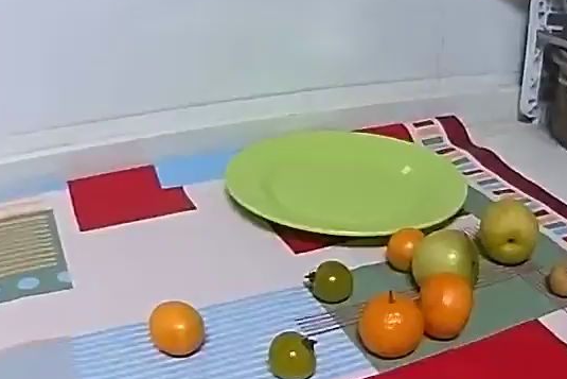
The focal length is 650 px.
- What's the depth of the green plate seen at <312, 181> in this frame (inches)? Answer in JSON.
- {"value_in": 24.2}
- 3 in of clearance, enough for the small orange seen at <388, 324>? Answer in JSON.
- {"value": true}
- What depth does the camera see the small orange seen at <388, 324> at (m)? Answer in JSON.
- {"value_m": 0.383}
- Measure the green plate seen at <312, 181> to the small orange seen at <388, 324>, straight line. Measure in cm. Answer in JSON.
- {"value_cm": 25.6}
